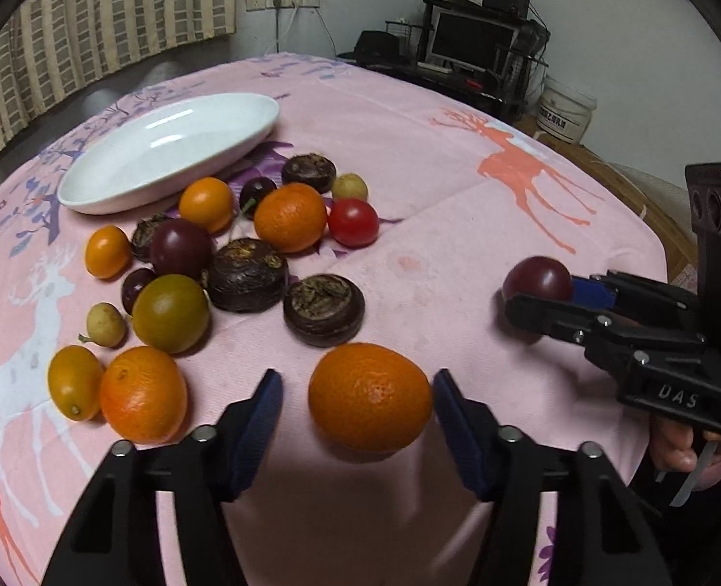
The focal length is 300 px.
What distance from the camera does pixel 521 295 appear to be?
0.403 feet

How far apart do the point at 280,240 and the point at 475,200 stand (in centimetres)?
15.5

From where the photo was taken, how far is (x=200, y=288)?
0.128 m

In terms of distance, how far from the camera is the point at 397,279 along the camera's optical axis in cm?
16.7

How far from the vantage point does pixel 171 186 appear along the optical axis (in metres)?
0.180

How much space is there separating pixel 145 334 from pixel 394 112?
0.360 metres

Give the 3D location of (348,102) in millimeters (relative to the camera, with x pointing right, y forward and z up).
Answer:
(-15, 343, 255)

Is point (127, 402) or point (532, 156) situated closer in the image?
point (127, 402)

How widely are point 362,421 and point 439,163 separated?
0.245m

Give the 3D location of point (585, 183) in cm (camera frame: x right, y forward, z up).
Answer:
(28.9, 28.6, 14.3)

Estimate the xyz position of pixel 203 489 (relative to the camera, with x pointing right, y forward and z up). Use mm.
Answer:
(-36, 51, -45)

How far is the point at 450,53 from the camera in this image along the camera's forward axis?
3.573 feet

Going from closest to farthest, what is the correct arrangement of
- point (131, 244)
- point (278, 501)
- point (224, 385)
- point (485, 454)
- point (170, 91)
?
1. point (485, 454)
2. point (278, 501)
3. point (224, 385)
4. point (131, 244)
5. point (170, 91)

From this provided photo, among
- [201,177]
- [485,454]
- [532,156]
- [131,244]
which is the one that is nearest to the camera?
[485,454]

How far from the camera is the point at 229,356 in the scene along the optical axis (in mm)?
131

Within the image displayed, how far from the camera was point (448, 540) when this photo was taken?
3.35 inches

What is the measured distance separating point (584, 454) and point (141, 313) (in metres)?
0.174

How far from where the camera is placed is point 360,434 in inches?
3.40

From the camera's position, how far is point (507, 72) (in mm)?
901

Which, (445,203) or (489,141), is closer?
(445,203)

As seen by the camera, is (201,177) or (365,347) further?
(201,177)

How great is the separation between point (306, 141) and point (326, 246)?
6.00 inches

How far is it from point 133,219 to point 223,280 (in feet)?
0.456
